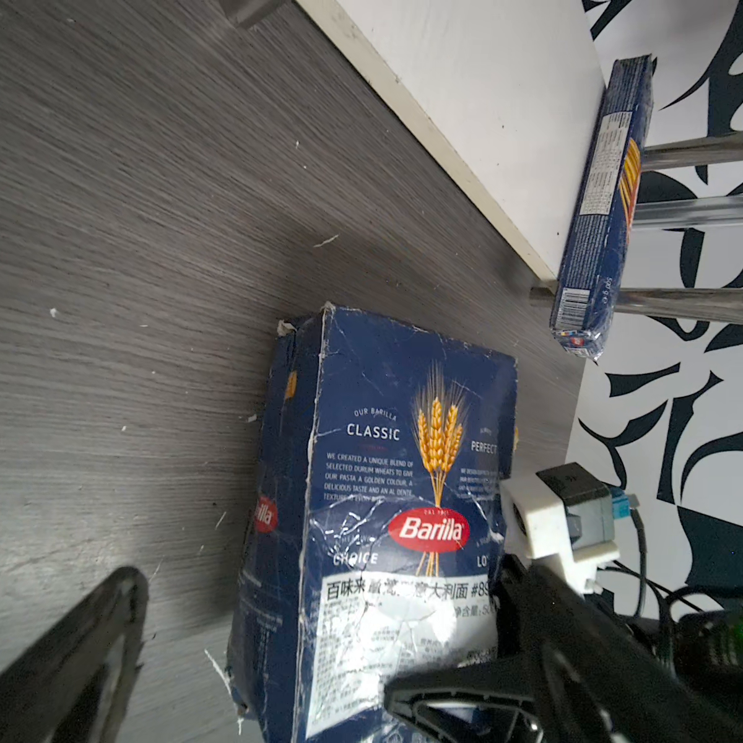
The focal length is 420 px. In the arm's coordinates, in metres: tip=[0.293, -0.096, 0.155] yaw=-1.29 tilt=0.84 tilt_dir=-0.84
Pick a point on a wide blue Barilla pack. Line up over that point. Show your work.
Wide blue Barilla pack: at (389, 413)
Spot straight below the gripper: (111, 440)
Error right in the image ≈ 0.103 m
Error up in the image ≈ 0.008 m
Image right, in the arm's axes = (cos(yaw), sin(yaw)) = (cos(-1.29), sin(-1.29)) = (0.277, -0.961)
Image up, in the arm's axes = (-sin(yaw), cos(yaw)) = (0.961, 0.277)
Move = error right · image right + error up · image up = 0.103 · (0.277, -0.961) + 0.008 · (0.961, 0.277) = (0.036, -0.097) m
Goal = tip + move = (0.293, -0.096) + (0.036, -0.097) = (0.329, -0.193) m
Length of the move = √(0.036² + (-0.097)²) = 0.103 m
Lined up already (within 0.02 m)? 0.103 ≥ 0.02, so no
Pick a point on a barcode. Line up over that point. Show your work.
Barcode: at (574, 298)
Spot straight below the gripper: (111, 440)
Error right in the image ≈ 0.387 m
Error up in the image ≈ 0.059 m
Image right, in the arm's axes = (cos(yaw), sin(yaw)) = (cos(-1.29), sin(-1.29)) = (0.277, -0.961)
Image up, in the arm's axes = (-sin(yaw), cos(yaw)) = (0.961, 0.277)
Move = error right · image right + error up · image up = 0.387 · (0.277, -0.961) + 0.059 · (0.961, 0.277) = (0.164, -0.356) m
Goal = tip + move = (0.293, -0.096) + (0.164, -0.356) = (0.457, -0.452) m
Length of the move = √(0.164² + (-0.356)²) = 0.392 m
Lined up already (within 0.02 m)? 0.392 ≥ 0.02, so no
